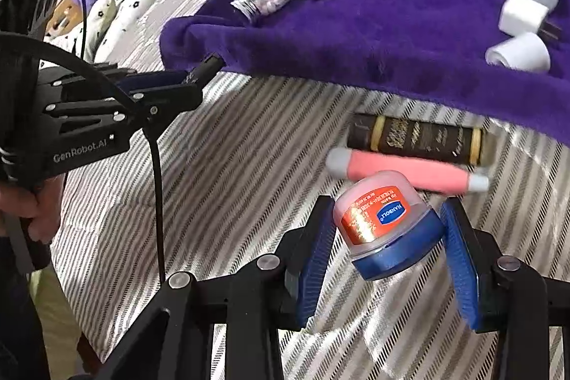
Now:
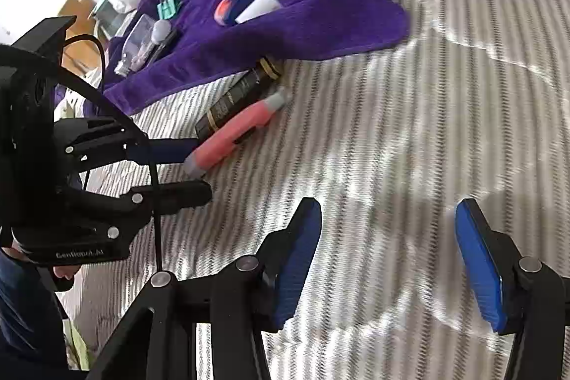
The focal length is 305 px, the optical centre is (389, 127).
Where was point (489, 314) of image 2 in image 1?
on the gripper
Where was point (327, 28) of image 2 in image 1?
out of view
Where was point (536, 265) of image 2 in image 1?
on the gripper
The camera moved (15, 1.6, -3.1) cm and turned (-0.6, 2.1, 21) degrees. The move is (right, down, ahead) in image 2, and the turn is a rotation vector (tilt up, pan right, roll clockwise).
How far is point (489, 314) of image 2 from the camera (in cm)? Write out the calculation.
Match in image 1: it moves with the camera, so can't triangulate
Depth by eye ≈ 7.0 cm
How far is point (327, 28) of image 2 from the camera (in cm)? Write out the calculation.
Match in image 1: out of view, so can't triangulate
Depth by eye ≈ 17.6 cm
